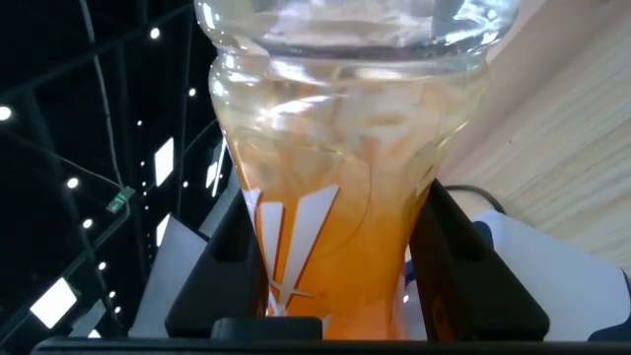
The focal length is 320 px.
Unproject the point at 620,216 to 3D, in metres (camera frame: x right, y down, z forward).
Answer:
(0.165, 0.021, 0.171)

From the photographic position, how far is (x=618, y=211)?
17.4 centimetres

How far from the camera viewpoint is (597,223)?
0.181m

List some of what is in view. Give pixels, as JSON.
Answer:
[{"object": "bottle", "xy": [345, 147]}]

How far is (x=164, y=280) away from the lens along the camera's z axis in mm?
767

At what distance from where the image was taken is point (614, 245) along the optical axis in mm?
166

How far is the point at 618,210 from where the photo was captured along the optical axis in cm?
17.4

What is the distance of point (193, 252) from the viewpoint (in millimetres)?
682

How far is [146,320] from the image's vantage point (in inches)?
34.30

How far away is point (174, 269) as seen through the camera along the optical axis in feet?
2.375
